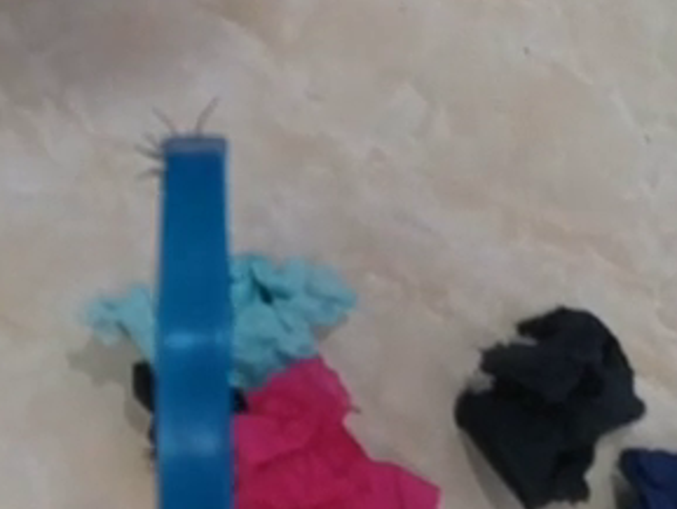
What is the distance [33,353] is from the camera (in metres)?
0.29

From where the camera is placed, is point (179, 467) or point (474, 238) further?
point (474, 238)

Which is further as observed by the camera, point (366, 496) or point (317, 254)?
point (317, 254)

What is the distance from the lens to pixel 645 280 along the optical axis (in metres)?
0.39

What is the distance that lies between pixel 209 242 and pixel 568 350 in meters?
0.22

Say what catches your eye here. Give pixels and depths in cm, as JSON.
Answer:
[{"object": "blue hand brush", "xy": [195, 486], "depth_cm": 11.9}]

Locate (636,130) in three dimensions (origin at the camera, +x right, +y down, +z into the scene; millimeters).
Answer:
(105, -43, 419)

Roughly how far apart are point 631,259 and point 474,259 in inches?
2.43

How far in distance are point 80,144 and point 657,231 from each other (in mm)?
197

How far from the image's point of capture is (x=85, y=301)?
0.997 feet

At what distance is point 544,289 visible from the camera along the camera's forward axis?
1.217ft

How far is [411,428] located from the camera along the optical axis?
0.33 metres

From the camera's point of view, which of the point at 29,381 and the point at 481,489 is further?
the point at 481,489

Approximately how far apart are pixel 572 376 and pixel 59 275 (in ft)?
0.46

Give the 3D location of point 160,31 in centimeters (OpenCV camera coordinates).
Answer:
(-5.3, -6.7, 35.1)

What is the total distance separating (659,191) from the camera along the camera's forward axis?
1.350ft

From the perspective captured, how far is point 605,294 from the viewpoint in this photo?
38.1cm

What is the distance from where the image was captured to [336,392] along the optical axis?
0.29 m
